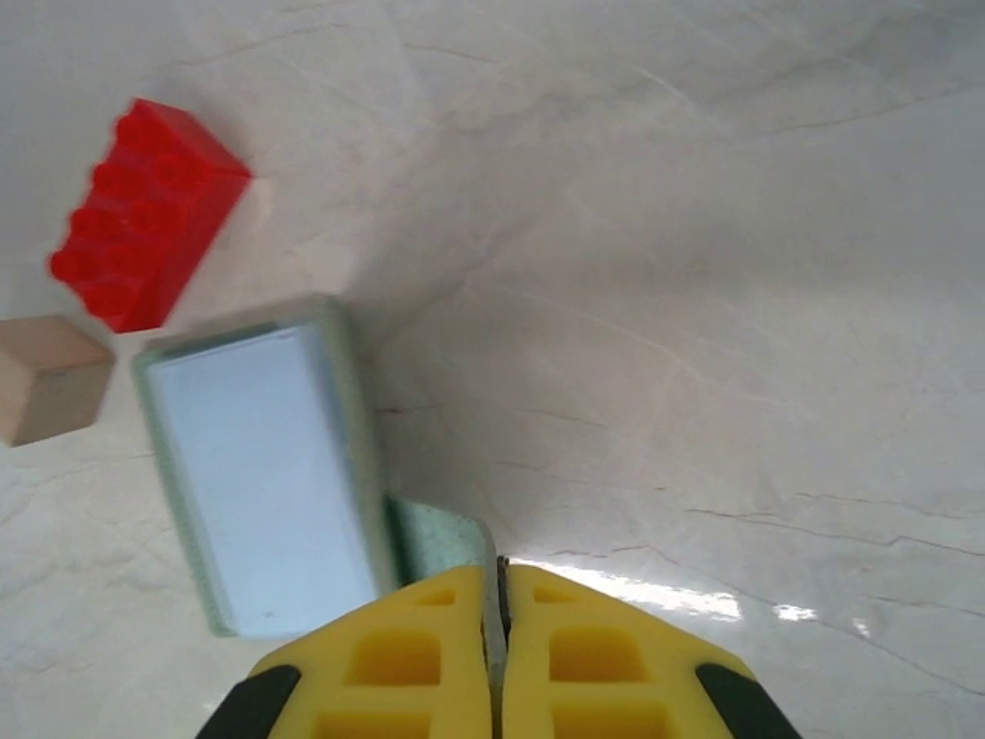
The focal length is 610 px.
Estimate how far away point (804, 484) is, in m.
0.154
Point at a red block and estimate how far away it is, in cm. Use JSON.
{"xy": [165, 188], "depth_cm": 16.9}
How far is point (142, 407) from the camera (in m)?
0.208
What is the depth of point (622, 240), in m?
0.156
